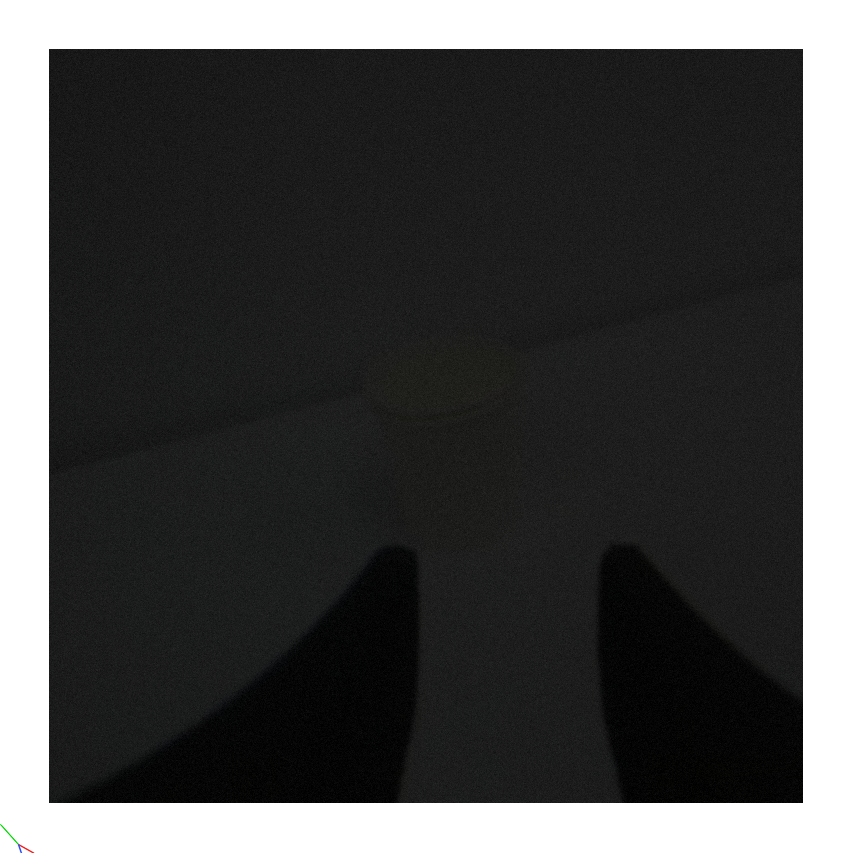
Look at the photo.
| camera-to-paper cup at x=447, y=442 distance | 13.0 inches |
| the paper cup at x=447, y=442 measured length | 4.0 inches |
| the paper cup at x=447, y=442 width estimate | 2.4 inches |
